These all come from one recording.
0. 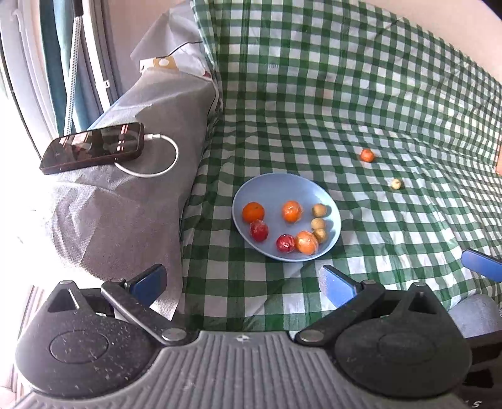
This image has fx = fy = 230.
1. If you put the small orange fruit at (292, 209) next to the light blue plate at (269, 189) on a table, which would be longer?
The light blue plate
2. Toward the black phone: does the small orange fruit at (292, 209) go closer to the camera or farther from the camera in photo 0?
Closer
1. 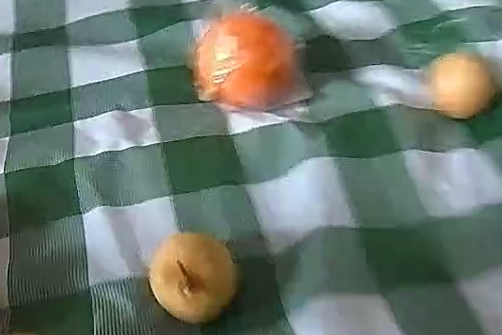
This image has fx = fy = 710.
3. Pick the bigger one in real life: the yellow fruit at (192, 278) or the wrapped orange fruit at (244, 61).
The wrapped orange fruit
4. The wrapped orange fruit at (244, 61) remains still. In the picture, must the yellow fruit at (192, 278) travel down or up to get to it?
Up
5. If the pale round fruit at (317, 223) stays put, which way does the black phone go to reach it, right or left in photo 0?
Right
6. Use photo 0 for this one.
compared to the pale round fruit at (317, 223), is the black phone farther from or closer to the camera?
Closer
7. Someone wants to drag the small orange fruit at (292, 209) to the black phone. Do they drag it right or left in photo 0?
Left
